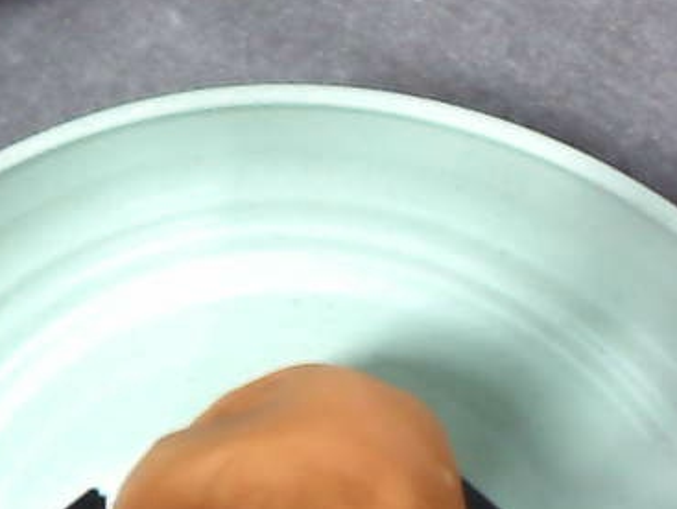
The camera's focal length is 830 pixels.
1. From where this photo was taken, how far away is the spot at (436, 377)?
Options: 10 inches | 28 inches | 6 inches | 16 inches
6 inches
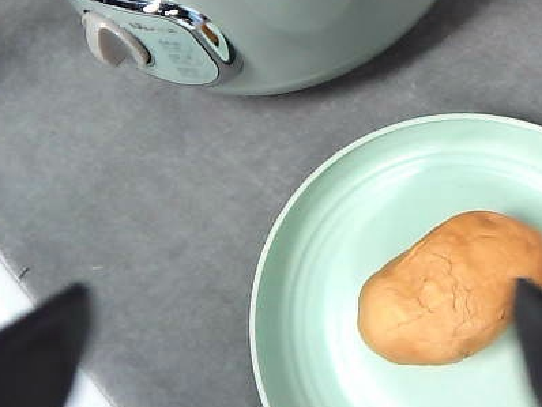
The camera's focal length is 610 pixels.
2. From where this photo was taken, how far away is the spot at (289, 188)?
Options: 2 inches | 4 inches | 14 inches | 7 inches
14 inches
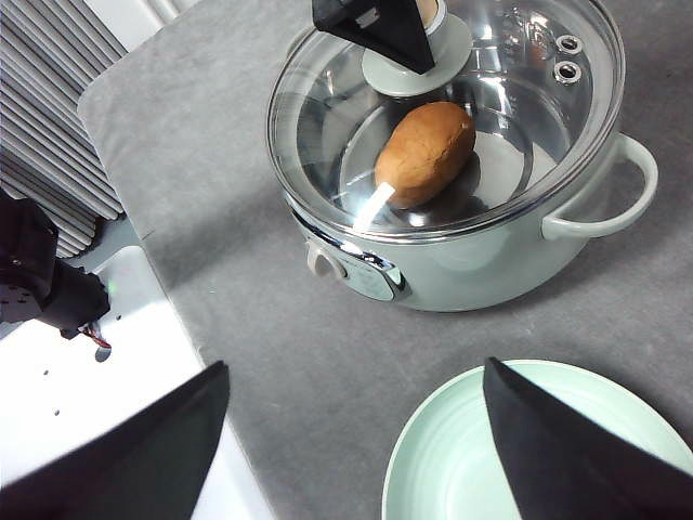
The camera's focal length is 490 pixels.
3. From where this photo was taken, how far away is the spot at (21, 60)?
Options: 25 inches | 49 inches
49 inches
